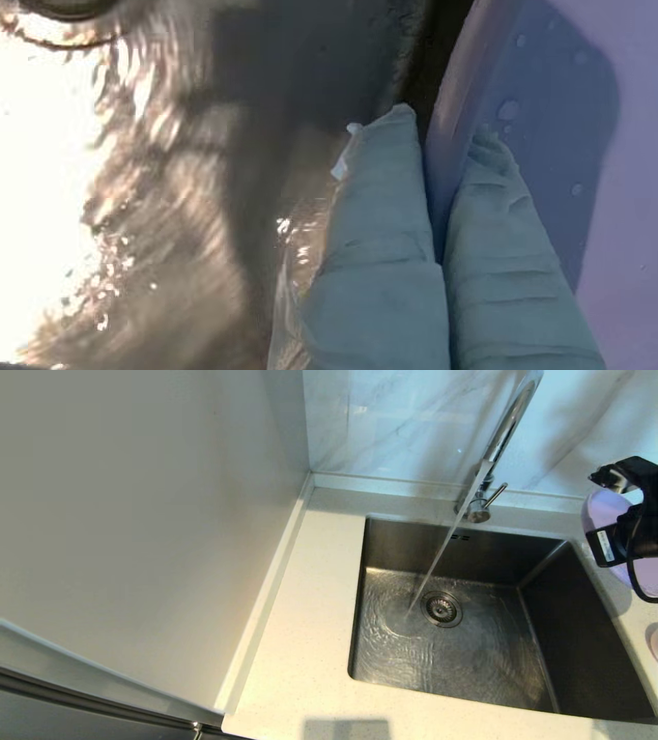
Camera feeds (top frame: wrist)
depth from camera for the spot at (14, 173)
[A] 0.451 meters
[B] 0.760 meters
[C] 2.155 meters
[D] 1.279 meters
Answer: A
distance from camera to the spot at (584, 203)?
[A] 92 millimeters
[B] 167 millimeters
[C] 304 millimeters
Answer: B
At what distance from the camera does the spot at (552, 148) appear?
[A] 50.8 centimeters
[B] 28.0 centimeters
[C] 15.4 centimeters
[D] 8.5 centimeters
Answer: C
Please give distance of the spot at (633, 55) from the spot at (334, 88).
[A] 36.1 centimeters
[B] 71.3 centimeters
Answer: A
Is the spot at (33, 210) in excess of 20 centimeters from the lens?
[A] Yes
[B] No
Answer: A
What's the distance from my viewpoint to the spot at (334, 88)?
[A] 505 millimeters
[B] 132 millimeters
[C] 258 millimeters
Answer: A
